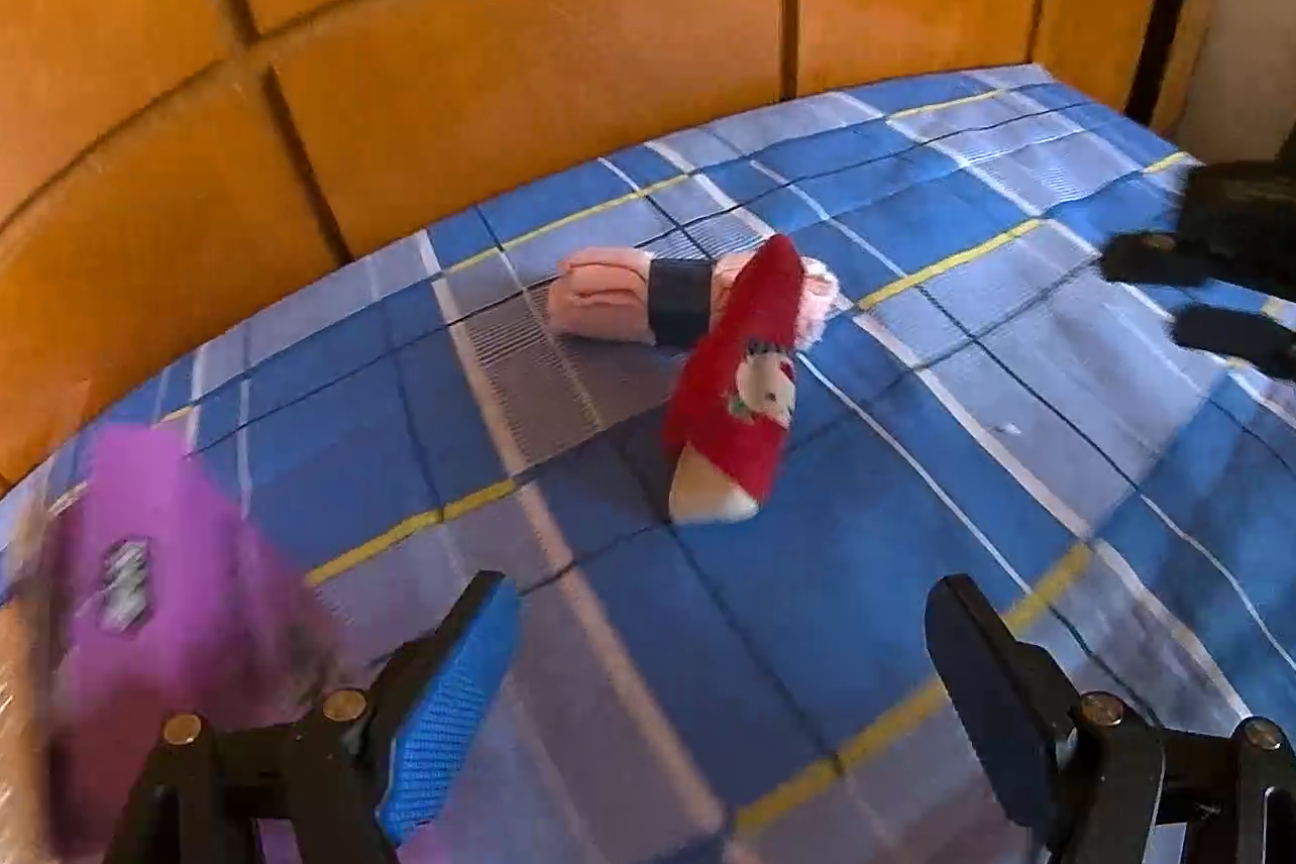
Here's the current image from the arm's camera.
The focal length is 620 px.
is the red sock more than 0.1 m across
Reply YES or NO.

NO

which way does the red sock move in the image to get to the blue checked cloth at <723, 795>, up or down?

Down

